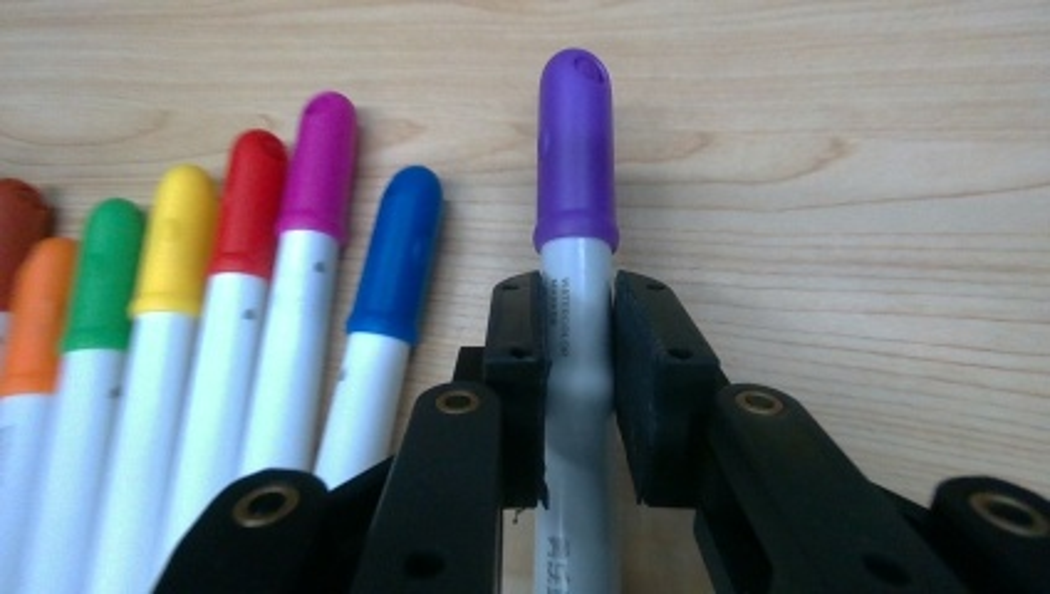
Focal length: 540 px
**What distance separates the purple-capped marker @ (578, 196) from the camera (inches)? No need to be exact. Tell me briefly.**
Looks like 4 in.

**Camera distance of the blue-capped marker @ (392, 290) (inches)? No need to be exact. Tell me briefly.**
Close to 5 in.

